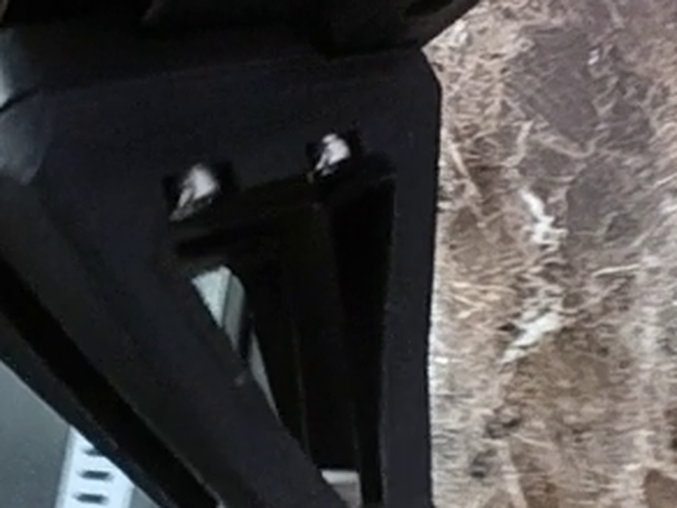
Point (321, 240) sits 11.8 centimeters from the camera.
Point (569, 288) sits 30.3 centimeters from the camera.
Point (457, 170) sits 34.7 centimeters from the camera.
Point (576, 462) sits 27.1 centimeters from the camera.
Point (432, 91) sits 11.5 centimeters from the camera.
